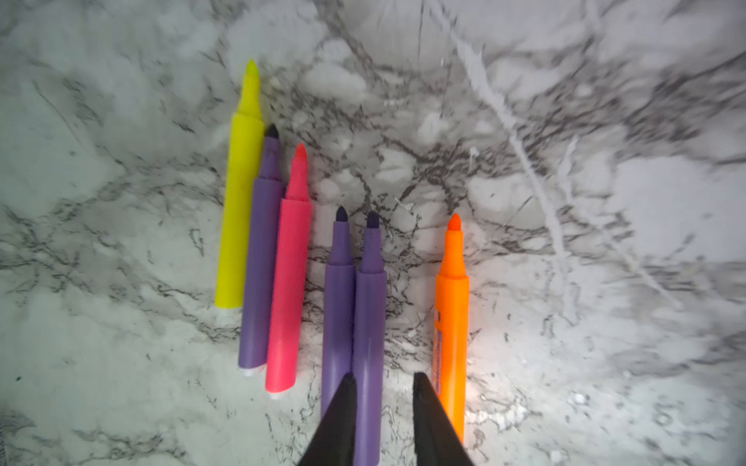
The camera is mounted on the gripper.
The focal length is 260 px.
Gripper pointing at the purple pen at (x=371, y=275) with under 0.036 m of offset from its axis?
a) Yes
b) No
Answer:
a
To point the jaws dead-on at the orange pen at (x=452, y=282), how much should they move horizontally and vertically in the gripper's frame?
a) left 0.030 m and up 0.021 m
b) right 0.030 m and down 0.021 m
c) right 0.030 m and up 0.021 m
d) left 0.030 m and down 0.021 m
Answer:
c
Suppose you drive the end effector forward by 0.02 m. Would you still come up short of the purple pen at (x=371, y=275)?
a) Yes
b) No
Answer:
a
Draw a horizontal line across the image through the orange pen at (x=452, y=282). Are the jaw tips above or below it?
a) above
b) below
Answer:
b
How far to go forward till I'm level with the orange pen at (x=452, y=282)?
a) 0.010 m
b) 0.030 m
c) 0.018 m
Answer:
b
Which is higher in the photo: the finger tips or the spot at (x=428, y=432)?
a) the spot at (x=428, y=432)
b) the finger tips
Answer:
b
